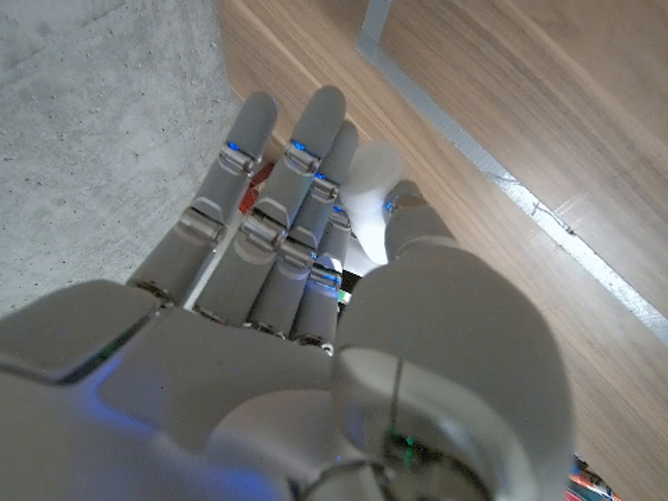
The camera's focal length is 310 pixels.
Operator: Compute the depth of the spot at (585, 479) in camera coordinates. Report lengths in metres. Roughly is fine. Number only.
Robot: 0.68
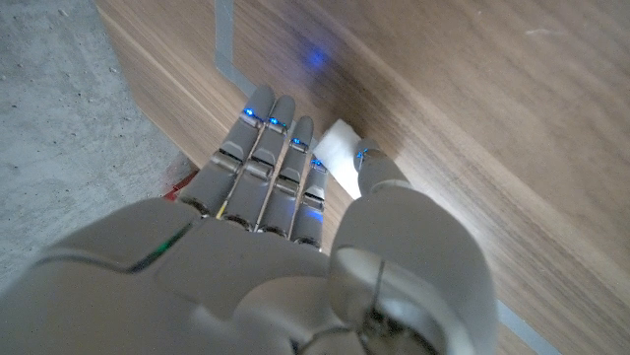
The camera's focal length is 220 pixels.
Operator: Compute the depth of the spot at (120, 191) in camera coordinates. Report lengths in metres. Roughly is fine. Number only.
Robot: 0.55
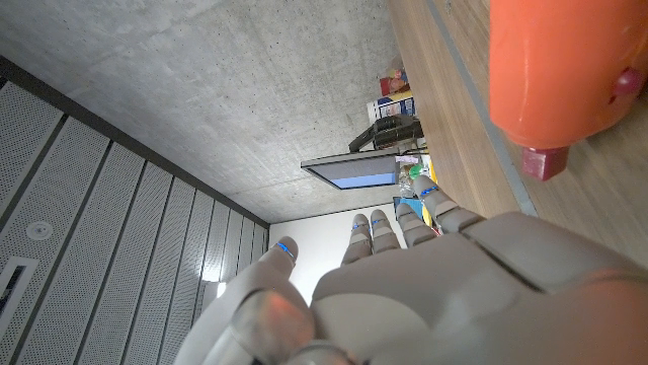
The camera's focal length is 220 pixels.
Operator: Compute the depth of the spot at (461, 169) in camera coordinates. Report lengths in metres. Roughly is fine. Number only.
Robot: 0.34
